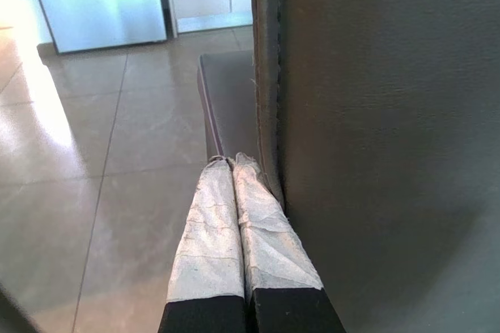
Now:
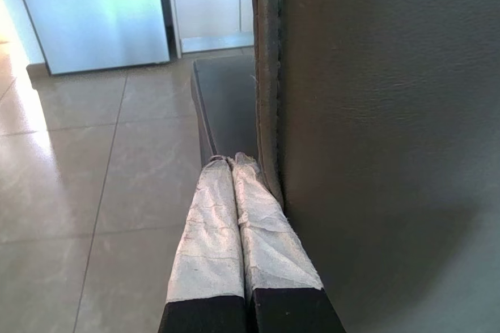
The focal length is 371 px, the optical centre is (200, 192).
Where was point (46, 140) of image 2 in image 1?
[58, 106]
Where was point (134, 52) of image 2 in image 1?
[134, 33]
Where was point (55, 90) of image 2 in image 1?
[62, 66]
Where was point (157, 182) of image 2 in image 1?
[156, 135]
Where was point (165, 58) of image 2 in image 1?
[163, 37]
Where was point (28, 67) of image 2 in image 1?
[38, 46]
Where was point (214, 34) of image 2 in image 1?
[207, 15]
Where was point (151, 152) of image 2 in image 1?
[151, 113]
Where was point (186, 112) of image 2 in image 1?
[181, 82]
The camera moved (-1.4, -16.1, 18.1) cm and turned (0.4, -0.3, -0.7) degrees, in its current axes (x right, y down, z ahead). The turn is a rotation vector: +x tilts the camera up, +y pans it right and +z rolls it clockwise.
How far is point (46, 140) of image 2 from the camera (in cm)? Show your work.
Same point in image 1: (58, 106)
Lens distortion: small
Corrected for the turn = (58, 106) rotated by (-0.4, 0.3, 0.7) degrees = (61, 107)
Parallax in y = 107 − 140 = -33 px
Pixels from centre = 107 − 192 = -85 px
Depth = (focal length × move down − pixels from centre × move ahead) / parallax = (371 × (-16.1) − (-85) × 18.1) / (-33) = (-5973.1 − (-1538.5)) / (-33) = -4434.6 / (-33) = 134.4 cm
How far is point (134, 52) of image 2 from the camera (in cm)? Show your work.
Same point in image 1: (134, 33)
Lens distortion: small
Corrected for the turn = (134, 33) rotated by (-0.4, 0.3, 0.7) degrees = (138, 35)
Parallax in y = 35 − 52 = -17 px
Pixels from centre = 35 − 192 = -157 px
Depth = (focal length × move down − pixels from centre × move ahead) / parallax = (371 × (-16.1) − (-157) × 18.1) / (-17) = (-5973.1 − (-2841.7)) / (-17) = -3131.4 / (-17) = 184.2 cm
